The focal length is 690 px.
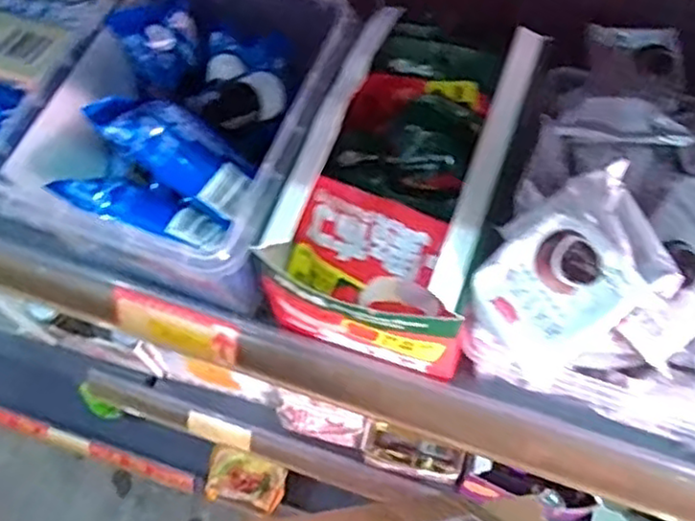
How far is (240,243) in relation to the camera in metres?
0.36

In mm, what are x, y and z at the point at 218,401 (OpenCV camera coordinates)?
(-159, 174, 858)

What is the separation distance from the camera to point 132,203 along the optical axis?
40.4 cm

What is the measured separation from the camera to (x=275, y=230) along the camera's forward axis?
0.36 metres

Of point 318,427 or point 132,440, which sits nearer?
point 318,427

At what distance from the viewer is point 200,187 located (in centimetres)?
39.6

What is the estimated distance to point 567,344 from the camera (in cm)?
31.7

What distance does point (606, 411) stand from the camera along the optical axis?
1.296 ft

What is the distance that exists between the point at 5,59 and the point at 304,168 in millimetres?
205

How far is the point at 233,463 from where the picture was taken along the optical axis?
43.57 inches

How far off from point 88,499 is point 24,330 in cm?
66.6

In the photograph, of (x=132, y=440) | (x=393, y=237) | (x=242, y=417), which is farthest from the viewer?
(x=132, y=440)

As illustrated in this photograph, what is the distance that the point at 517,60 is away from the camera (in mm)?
395

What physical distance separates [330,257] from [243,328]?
0.272ft

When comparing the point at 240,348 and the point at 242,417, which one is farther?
the point at 242,417

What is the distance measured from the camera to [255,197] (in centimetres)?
36.7

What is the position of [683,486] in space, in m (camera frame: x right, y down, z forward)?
(0.200, 0.134, 0.406)

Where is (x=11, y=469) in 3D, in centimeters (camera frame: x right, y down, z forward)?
(-67.2, 41.9, 140.6)

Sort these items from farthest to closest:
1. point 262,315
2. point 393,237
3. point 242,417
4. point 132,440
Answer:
point 132,440, point 242,417, point 262,315, point 393,237

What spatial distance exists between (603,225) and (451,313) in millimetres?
82

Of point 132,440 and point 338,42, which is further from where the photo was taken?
point 132,440

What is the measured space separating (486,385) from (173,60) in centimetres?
29.0
